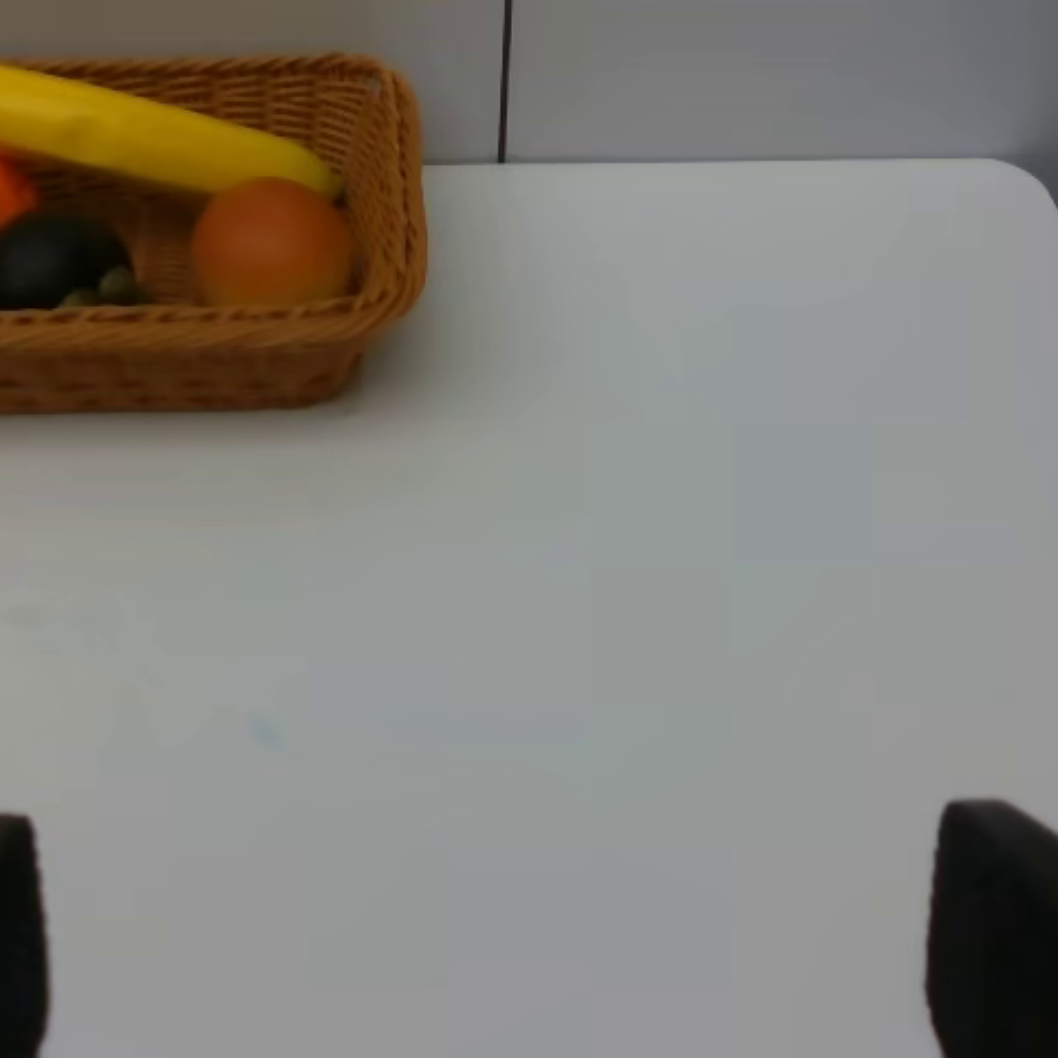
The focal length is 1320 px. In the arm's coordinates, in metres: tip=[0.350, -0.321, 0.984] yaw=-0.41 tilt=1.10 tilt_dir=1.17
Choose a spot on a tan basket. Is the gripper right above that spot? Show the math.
Tan basket: at (76, 364)
Going straight down, the gripper lands: below the picture
Error right in the picture: about -0.144 m
Error up in the picture: about 0.319 m
Picture right, in the arm's axes = (cos(yaw), sin(yaw)) = (cos(-0.41), sin(-0.41)) = (0.917, -0.399)
Picture up, in the arm's axes = (-sin(yaw), cos(yaw)) = (0.399, 0.917)
Move = error right * picture right + error up * picture up = -0.144 * (0.917, -0.399) + 0.319 * (0.399, 0.917) = (-0.005, 0.350) m
New position = tip + move = (0.350, -0.321) + (-0.005, 0.350) = (0.345, 0.029) m
Distance to move = sqrt((-0.005)^2 + 0.350^2) = 0.350 m
Lined up (within 0.02 m)? 0.350 >= 0.02, so no
